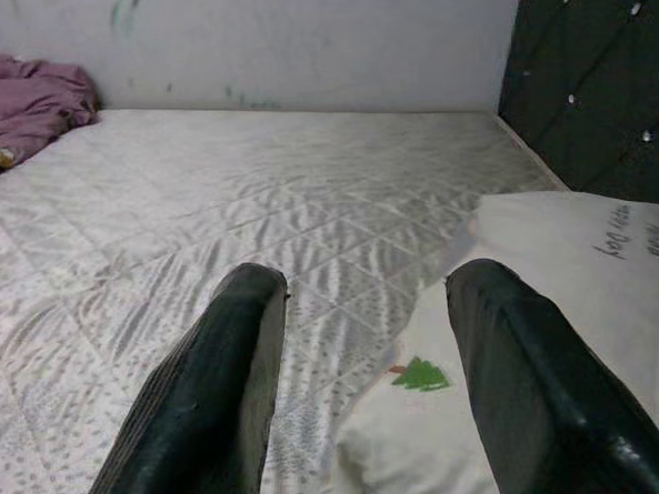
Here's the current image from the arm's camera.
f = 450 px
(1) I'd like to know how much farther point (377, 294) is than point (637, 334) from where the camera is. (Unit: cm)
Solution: around 30.3 cm
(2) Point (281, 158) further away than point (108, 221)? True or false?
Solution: true
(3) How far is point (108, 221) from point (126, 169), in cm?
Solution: around 24.0 cm
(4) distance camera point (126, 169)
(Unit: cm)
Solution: around 106.2 cm
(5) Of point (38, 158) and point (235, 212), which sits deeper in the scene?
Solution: point (38, 158)
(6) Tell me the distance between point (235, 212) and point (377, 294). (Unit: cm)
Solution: around 35.9 cm
